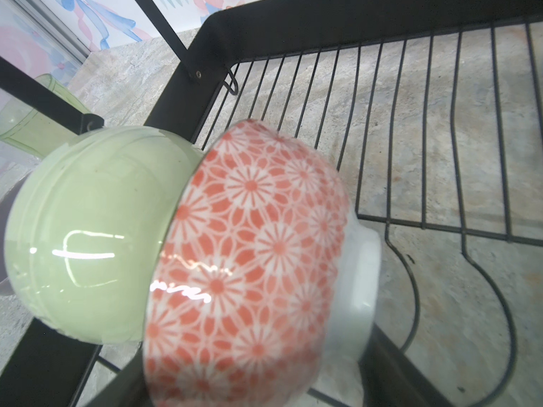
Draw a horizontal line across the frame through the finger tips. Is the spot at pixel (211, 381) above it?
no
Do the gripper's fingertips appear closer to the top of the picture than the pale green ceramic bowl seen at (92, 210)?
no
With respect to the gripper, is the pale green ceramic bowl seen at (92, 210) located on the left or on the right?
left
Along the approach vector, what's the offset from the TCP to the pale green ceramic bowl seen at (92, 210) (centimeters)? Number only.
2.0
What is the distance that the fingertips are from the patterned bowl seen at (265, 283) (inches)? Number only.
1.7
